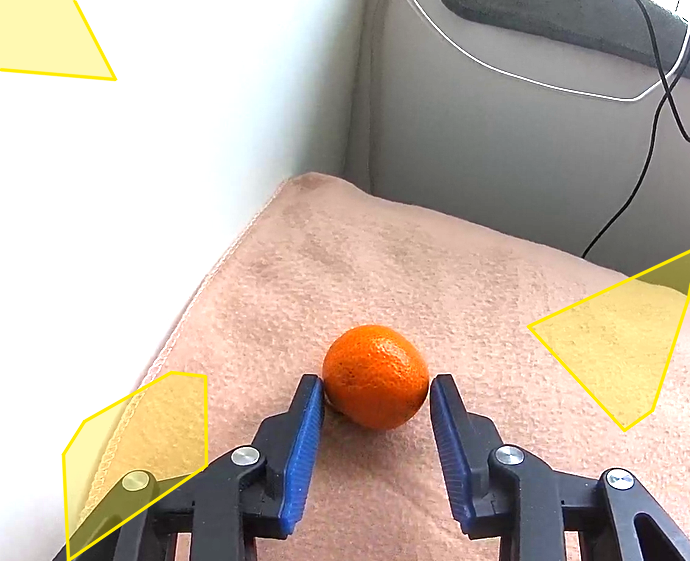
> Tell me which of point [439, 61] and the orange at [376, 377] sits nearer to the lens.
orange at [376, 377]
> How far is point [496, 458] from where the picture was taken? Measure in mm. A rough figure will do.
72
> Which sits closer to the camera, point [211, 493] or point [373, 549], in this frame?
point [211, 493]
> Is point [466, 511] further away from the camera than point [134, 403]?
no
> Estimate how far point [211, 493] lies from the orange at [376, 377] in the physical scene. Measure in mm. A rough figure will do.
60
